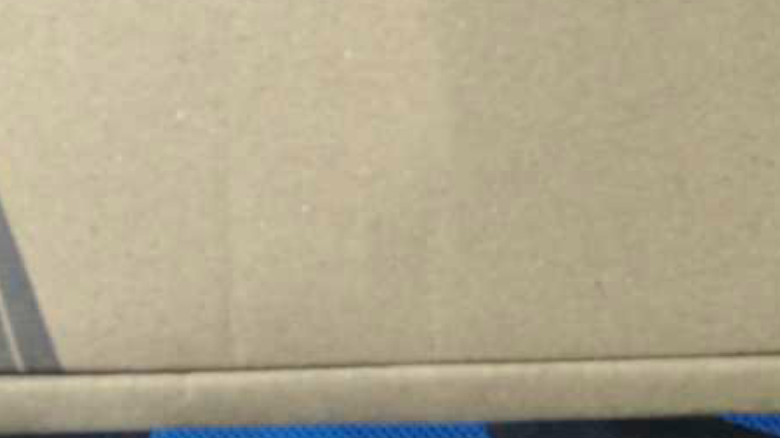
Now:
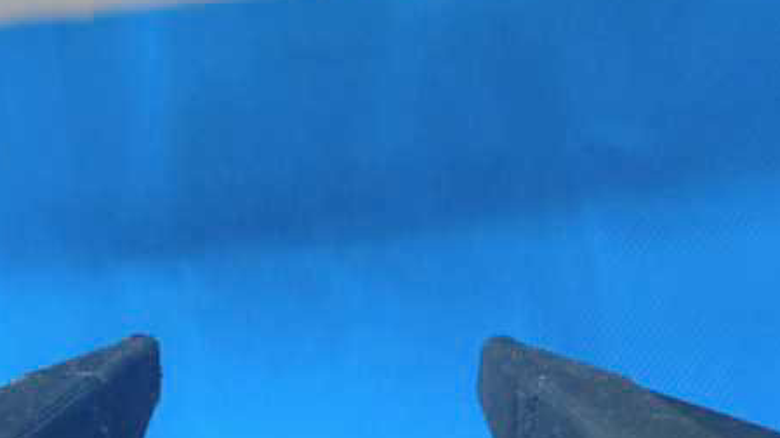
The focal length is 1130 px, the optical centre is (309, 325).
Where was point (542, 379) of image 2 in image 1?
moved
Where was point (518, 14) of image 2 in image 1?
hidden
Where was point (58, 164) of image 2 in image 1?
out of view
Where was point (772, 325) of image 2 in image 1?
out of view
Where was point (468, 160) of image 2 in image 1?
out of view
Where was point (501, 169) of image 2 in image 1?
out of view
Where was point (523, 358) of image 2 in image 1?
moved
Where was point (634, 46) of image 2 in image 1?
out of view
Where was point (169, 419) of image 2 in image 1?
out of view
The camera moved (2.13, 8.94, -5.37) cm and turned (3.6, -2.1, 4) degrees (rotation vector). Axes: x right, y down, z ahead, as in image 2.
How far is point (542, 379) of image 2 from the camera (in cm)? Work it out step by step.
Match in image 1: it moved, so can't triangulate
Depth ≈ 13.1 cm
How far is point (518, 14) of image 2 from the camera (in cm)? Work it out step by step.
Match in image 1: hidden, so can't triangulate
Depth ≈ 23.5 cm
